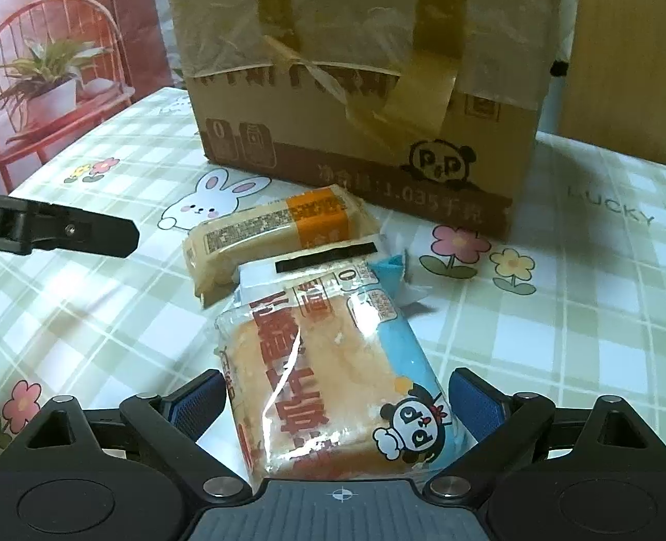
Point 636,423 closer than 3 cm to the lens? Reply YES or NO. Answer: NO
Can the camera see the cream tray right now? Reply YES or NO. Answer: NO
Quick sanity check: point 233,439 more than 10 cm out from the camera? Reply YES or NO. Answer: YES
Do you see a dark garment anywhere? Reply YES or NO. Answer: NO
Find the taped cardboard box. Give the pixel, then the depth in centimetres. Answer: 360,76, 23 cm
